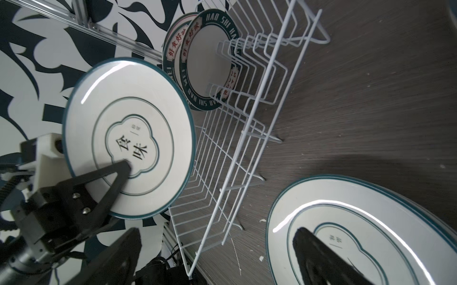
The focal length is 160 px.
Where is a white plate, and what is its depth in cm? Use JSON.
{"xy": [127, 118], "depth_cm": 19.3}
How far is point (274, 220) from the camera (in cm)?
22.2
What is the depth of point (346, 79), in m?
0.206
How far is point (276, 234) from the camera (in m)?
0.218
